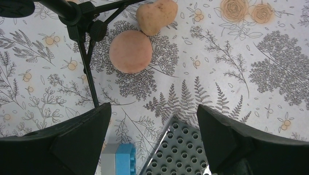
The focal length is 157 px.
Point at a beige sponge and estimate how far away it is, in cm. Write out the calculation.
Position in the image: (156, 15)
Edge pixels: (138, 23), (177, 10)
Apparent span = sqrt((177 - 138)^2 + (23 - 10)^2) = 41 px
Real span: about 5.3 cm
Distance = focal length * real span / apparent span = 157 * 5.3 / 41 = 20.3 cm
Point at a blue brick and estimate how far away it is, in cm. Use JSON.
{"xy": [121, 160], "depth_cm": 20.4}
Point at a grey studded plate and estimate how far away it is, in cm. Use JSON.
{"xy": [186, 149], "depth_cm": 22.5}
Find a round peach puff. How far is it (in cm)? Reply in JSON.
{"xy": [130, 52], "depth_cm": 21.1}
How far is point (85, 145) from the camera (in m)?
0.10
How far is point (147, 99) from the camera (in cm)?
23.0
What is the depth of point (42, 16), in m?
0.22
